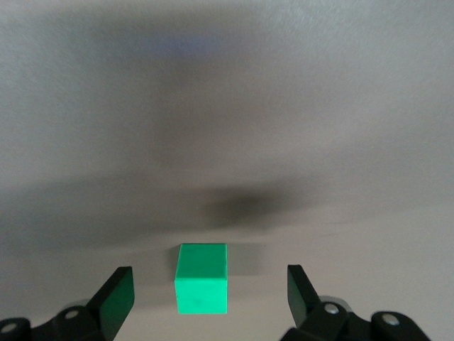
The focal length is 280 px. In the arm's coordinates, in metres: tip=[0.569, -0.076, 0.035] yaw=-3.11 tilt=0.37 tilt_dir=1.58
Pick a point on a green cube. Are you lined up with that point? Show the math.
Green cube: pixel (202, 278)
Where the gripper would land: (213, 226)
Error right in the image: about -0.007 m
Error up in the image: about -0.019 m
Image right, in the arm's axes = (cos(yaw), sin(yaw)) = (cos(-3.11), sin(-3.11)) = (-1.000, -0.032)
Image up, in the arm's axes = (-sin(yaw), cos(yaw)) = (0.032, -1.000)
Move = error right * image right + error up * image up = -0.007 * (-1.000, -0.032) + (-0.019) * (0.032, -1.000) = (0.006, 0.019) m
Target = tip + move = (0.569, -0.076) + (0.006, 0.019) = (0.575, -0.057) m
Distance to move = sqrt(0.006^2 + 0.019^2) = 0.01992 m
Lined up (within 0.02 m)? 0.01992 < 0.02, so yes
